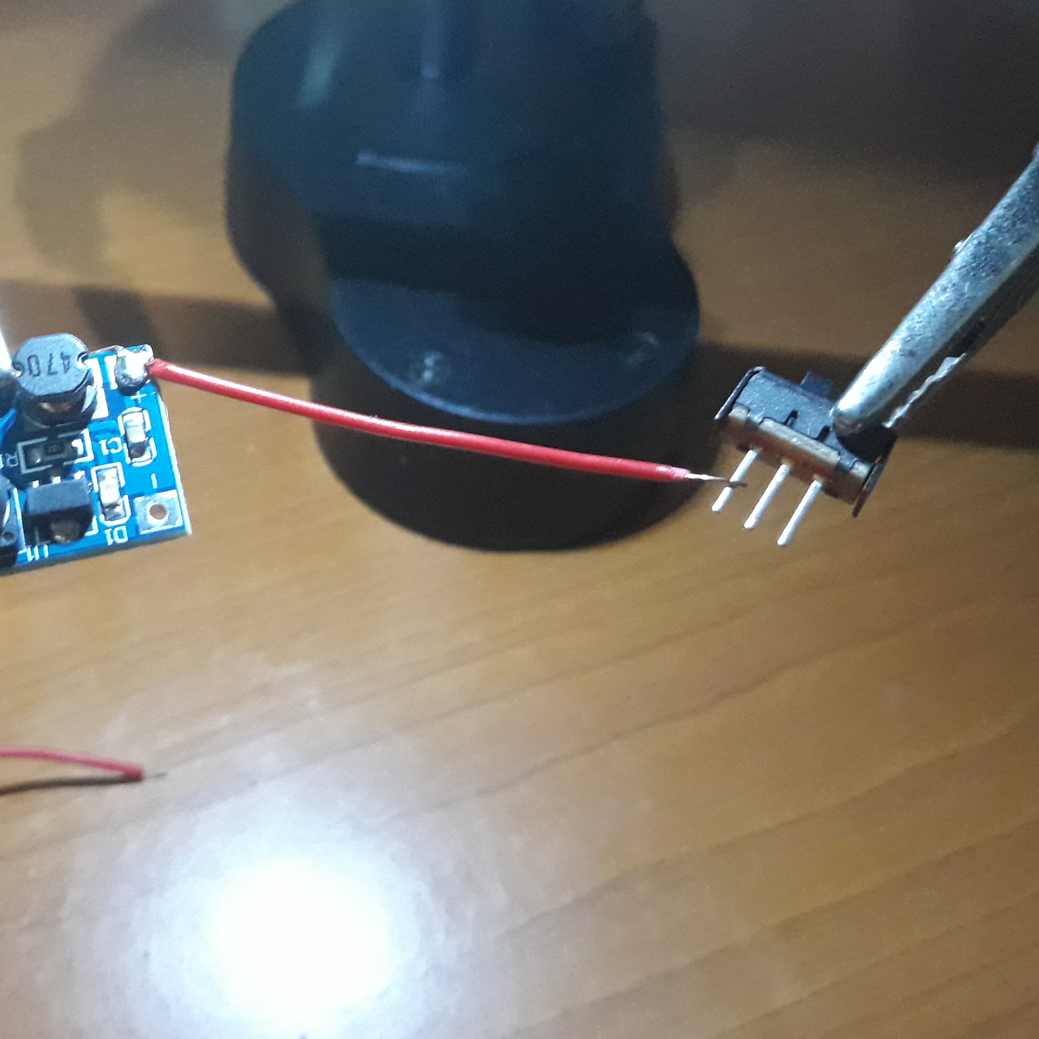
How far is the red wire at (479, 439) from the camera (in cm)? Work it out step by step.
Edges: (150, 364), (731, 485)
Actual size ≈ 4.5 cm
Apparent size = √((731 - 150)² + (485 - 364)²) = 593 px
Focal length ≈ 1330 px
Depth = focal length · actual size / apparent size = 1330 · 4.5 / 593 = 10.1 cm
